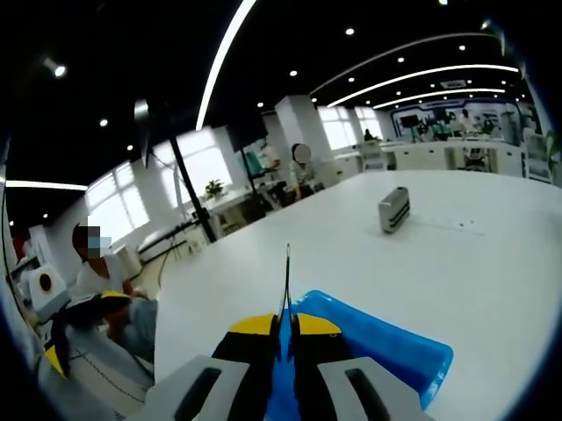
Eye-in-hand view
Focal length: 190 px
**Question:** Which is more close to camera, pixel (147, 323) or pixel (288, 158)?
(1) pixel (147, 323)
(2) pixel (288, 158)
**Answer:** 1

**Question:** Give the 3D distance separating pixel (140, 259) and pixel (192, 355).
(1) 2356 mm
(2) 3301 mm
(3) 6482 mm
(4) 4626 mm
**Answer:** 4

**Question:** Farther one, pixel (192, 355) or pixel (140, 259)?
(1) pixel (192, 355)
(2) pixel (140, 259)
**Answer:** 2

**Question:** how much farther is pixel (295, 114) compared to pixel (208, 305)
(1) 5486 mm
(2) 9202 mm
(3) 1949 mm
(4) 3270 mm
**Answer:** 4

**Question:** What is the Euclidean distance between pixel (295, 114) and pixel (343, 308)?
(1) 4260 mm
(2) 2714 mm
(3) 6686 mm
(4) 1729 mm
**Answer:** 1

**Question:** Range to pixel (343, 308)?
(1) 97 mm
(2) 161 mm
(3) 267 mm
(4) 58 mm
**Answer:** 2

